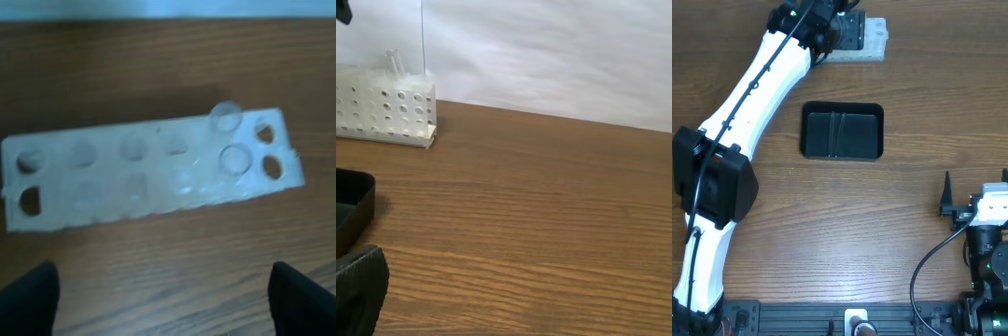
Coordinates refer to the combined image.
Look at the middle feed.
- How far is the rack at column 366, row 105 in front of your fingers, counting only the gripper's forward direction?
Options: 29.9 in | 19.5 in | 12.7 in
- 12.7 in
- Tell me the sideways offset of the rack at column 366, row 105 relative to the end effector.
Options: right: 10.2 in | left: 10.2 in
- left: 10.2 in
